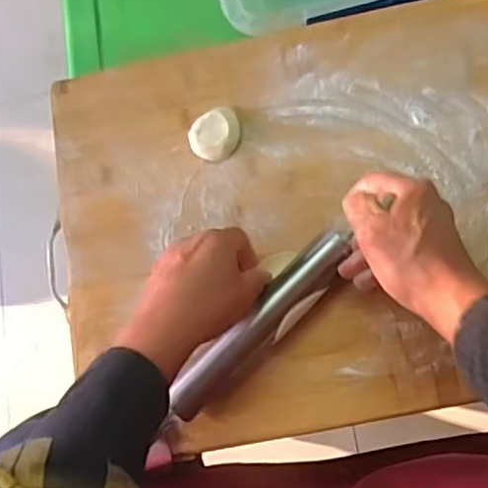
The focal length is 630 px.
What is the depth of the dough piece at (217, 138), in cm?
60.6
